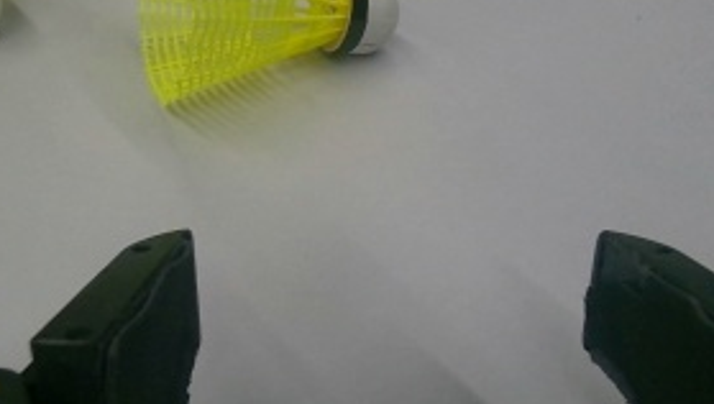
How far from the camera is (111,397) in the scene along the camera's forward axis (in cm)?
6.1

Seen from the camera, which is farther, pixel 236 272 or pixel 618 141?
pixel 618 141

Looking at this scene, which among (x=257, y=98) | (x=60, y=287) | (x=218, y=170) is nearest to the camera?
(x=60, y=287)

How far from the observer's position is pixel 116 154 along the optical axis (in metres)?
0.15

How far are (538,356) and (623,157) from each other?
0.269ft

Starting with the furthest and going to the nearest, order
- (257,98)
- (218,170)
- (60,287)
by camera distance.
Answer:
(257,98) > (218,170) > (60,287)

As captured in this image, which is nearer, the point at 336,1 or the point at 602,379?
the point at 602,379

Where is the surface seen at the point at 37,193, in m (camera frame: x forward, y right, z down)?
(0.142, -0.083, -0.002)

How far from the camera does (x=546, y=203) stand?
0.527ft

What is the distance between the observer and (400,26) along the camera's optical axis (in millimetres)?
213

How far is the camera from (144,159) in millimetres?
154

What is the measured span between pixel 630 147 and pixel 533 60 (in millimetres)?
49

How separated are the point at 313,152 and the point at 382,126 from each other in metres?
0.03

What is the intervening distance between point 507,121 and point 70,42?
14.7 cm

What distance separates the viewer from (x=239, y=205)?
0.15 m

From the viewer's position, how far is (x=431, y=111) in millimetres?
182

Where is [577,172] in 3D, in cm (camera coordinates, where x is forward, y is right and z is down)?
(17.1, 6.7, -0.9)

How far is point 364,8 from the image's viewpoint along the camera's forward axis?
0.574 feet

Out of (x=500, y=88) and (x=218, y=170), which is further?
(x=500, y=88)

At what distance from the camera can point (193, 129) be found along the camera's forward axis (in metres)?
0.16

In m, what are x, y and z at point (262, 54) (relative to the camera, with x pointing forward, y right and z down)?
(0.165, -0.028, -0.043)

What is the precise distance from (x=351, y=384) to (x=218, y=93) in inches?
4.03

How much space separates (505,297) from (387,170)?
0.05 m
